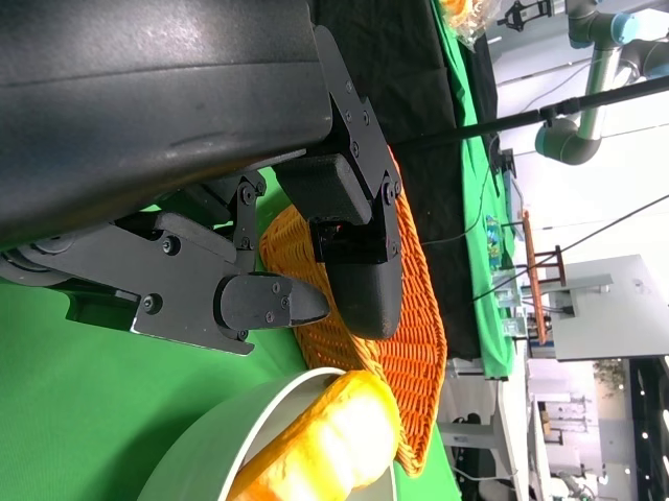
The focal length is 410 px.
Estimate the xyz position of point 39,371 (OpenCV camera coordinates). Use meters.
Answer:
(-0.142, 0.056, 0.189)

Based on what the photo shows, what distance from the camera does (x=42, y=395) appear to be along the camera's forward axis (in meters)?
0.19

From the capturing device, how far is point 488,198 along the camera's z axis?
1056 mm

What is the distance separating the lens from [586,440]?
579.7 cm

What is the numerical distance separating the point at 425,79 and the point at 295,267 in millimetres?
633

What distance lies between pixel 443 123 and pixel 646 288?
108.3cm

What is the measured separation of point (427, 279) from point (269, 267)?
0.21 meters

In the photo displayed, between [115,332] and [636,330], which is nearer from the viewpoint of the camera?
[115,332]

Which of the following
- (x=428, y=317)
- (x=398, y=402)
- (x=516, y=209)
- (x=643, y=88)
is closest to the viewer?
(x=398, y=402)

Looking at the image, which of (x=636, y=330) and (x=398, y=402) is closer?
(x=398, y=402)

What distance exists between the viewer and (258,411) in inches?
7.17

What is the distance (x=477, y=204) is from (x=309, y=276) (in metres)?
0.71

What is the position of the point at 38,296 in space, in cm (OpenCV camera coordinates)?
(-14.5, 2.2, 19.3)

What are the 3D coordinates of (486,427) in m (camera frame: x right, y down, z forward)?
(0.482, 0.587, 1.352)

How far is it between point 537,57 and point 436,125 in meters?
1.06

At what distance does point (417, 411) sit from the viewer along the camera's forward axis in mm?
445

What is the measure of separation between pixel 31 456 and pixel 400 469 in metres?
0.47

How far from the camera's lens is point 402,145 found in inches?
34.13

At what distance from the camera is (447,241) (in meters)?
0.96

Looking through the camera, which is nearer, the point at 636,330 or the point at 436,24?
the point at 436,24

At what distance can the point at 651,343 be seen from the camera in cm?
123.4

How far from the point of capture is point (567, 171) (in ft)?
5.97

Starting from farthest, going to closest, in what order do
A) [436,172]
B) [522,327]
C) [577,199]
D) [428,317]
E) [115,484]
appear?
[577,199]
[522,327]
[436,172]
[428,317]
[115,484]
